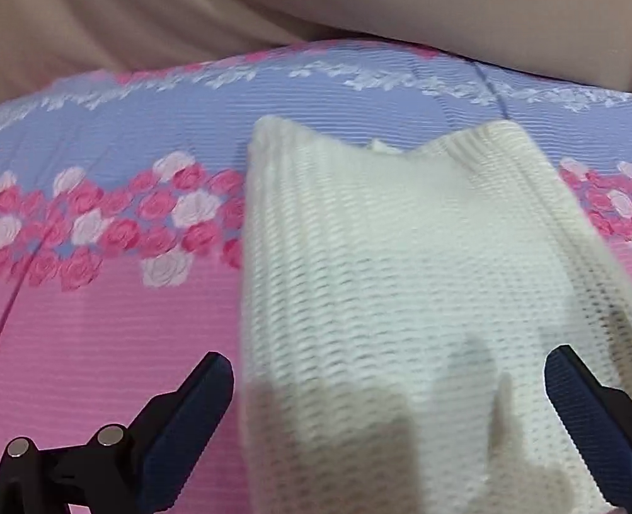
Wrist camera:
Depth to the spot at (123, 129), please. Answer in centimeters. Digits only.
32.8
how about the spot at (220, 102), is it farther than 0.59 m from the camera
no
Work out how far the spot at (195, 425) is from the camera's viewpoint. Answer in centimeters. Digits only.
9.1
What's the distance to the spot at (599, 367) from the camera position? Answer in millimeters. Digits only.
131
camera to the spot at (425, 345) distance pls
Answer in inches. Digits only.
5.5
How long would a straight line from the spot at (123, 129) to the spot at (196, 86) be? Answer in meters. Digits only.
0.087
